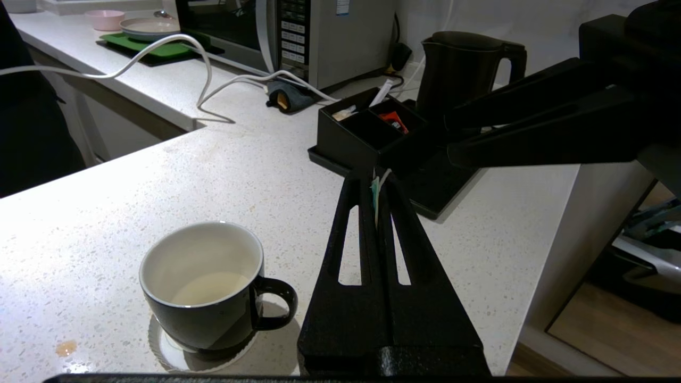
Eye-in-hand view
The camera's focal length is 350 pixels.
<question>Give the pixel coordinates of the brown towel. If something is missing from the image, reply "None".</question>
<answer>None</answer>
<question>Straight-line distance, pixel (154, 142) to pixel (67, 235) (mm)?</question>
<answer>507 millimetres</answer>
<question>How far back from the lens is the black tray near (425, 197) (mm)? If something is missing from the image, reply "None".</question>
<answer>506 millimetres</answer>
<question>How much is the distance from the black cup near (205, 289) to pixel (230, 225) (mm)? If something is missing from the image, reply "None".</question>
<answer>66 millimetres</answer>
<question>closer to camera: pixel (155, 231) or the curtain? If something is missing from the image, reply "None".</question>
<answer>None</answer>
<question>Need the closer of pixel (605, 313) and the black kettle to the camera. If something is missing from the image, reply "None".</question>
<answer>The black kettle</answer>
<question>Depth to pixel (591, 329), please. In mm, please.</question>
<answer>1188 millimetres</answer>
